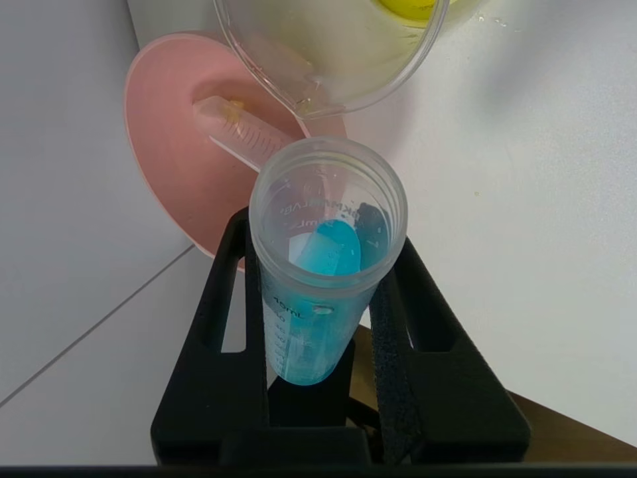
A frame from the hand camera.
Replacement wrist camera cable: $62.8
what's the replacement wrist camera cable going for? $62.8
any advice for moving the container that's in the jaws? Keep it upright and move slowly, since it has no lid and the blue liquid inside could spill.
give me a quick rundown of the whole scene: A black gripper is holding an open, translucent graduated tube with bright blue liquid in it. Behind it are a pink bowl with another clear plastic tube inside and a clear beaker with something yellow in it. They sit on a pale, whitish surface.
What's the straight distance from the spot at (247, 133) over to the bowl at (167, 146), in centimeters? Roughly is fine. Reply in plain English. Straight-line distance, the spot at (247, 133) to the bowl at (167, 146): 6 centimeters.
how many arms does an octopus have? An octopus has eight arms.
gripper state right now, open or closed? Closed on an object
